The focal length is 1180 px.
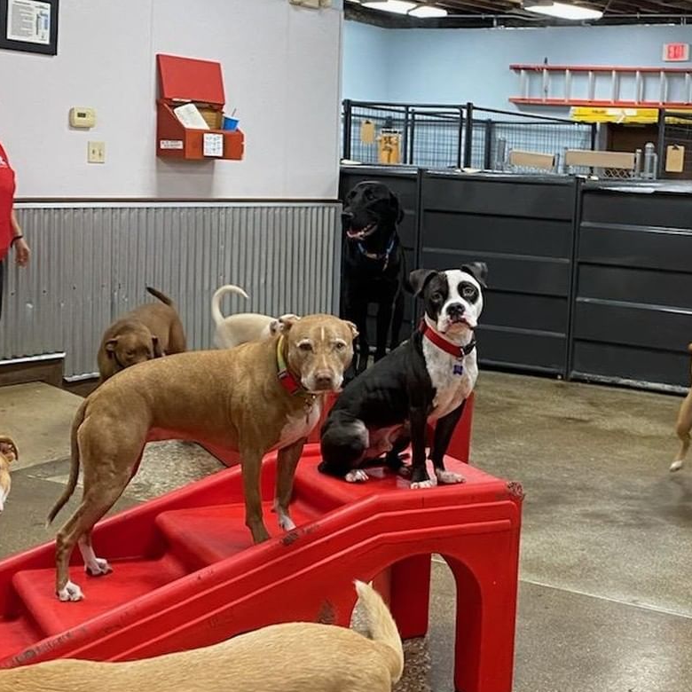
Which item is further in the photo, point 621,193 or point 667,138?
point 667,138

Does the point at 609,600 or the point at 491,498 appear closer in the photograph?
the point at 491,498

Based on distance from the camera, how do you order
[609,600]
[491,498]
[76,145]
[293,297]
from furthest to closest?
[293,297] → [76,145] → [609,600] → [491,498]

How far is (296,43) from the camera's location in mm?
8588

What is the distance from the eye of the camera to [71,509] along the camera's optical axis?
5.03 m

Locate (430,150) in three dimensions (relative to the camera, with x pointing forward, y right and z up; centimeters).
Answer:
(1740, 125, 289)

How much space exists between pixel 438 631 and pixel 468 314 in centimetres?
118

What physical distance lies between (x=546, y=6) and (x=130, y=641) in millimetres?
13037

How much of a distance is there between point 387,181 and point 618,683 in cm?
612

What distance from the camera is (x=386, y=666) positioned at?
220 cm

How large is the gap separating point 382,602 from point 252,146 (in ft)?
20.7

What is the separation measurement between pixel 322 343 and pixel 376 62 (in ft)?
52.5

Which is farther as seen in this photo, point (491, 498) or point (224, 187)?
point (224, 187)

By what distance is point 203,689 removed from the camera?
2016 mm

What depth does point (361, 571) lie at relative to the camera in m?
3.18

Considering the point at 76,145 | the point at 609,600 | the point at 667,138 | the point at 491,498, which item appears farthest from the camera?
the point at 667,138

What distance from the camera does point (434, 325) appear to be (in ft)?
11.4

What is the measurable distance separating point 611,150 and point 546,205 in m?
8.32

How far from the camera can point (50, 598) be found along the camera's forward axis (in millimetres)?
3164

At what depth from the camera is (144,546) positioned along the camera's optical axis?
11.9ft

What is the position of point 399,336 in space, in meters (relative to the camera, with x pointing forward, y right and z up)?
(8.74, 0.40, 0.07)

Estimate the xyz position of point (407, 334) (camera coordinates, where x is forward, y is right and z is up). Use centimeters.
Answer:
(917, 48, 9)

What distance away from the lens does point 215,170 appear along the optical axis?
26.5ft
